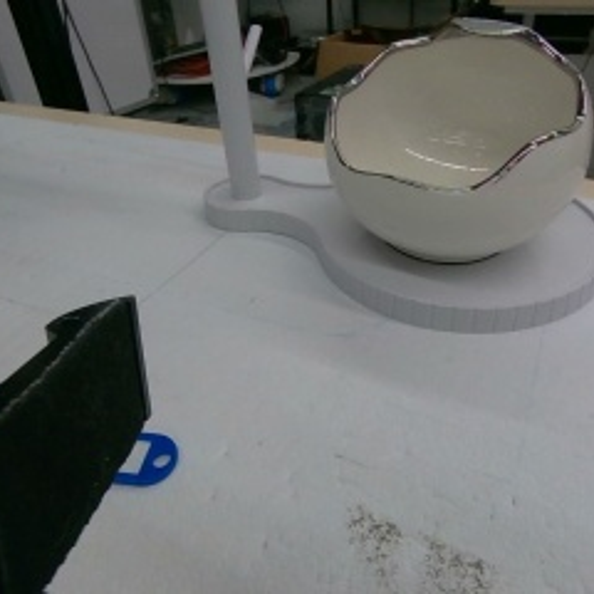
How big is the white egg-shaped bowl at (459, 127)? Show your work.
True span ~ 12.5 cm
Opposite edges: (336, 191), (588, 93)
Apparent span = sqrt((588 - 336)**2 + (191 - 93)**2) = 270 px
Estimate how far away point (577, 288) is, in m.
0.269
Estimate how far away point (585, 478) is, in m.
0.195
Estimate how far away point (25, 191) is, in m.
0.413
